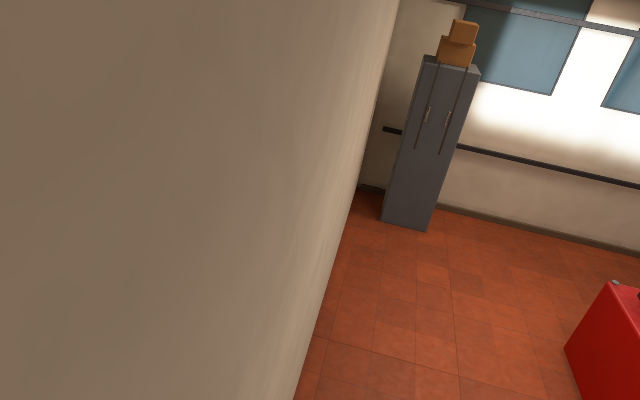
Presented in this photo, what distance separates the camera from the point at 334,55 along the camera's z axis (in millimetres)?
938

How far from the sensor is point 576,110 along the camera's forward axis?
15.277ft

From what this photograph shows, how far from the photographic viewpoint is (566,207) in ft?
17.026

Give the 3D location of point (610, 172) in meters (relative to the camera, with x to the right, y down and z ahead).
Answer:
(3.330, -0.315, 4.890)

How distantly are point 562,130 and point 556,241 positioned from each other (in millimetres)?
1392

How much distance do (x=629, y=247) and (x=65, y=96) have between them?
645.0cm

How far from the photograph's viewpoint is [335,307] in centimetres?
366.9

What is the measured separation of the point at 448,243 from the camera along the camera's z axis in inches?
190.07

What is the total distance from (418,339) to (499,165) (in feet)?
8.574

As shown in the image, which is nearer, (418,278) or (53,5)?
(53,5)

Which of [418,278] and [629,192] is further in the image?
[629,192]

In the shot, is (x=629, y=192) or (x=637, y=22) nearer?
(x=637, y=22)

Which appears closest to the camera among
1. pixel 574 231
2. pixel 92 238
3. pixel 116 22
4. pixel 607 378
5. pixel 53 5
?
pixel 53 5

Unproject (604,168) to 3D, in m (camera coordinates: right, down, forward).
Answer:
(3.257, -0.361, 4.883)

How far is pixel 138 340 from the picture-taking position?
0.322 m

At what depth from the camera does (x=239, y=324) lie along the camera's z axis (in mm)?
657

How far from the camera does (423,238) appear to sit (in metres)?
4.833

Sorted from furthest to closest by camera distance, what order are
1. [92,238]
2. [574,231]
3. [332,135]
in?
[574,231] > [332,135] > [92,238]

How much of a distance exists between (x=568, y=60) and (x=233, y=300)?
4981 mm

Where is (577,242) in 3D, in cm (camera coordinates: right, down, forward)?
(319.8, 52.8, 529.8)

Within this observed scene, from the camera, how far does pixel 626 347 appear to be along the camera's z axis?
289.4 cm

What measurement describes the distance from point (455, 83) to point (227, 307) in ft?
13.165

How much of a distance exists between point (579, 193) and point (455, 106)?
213.9cm
